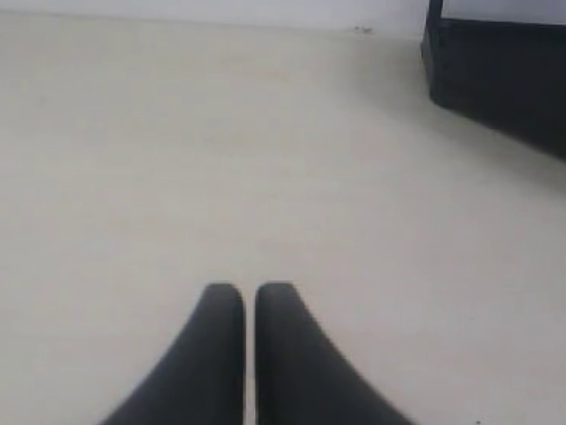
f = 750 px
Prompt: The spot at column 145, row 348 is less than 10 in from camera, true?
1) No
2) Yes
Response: 1

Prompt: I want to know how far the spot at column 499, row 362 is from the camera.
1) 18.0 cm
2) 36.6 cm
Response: 2

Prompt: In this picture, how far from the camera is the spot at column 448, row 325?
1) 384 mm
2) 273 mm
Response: 1

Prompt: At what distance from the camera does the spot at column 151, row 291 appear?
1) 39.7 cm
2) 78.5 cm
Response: 1

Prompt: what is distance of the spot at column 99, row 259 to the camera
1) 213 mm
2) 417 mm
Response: 2

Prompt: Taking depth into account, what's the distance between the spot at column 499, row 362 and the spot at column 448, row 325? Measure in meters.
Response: 0.030 m.

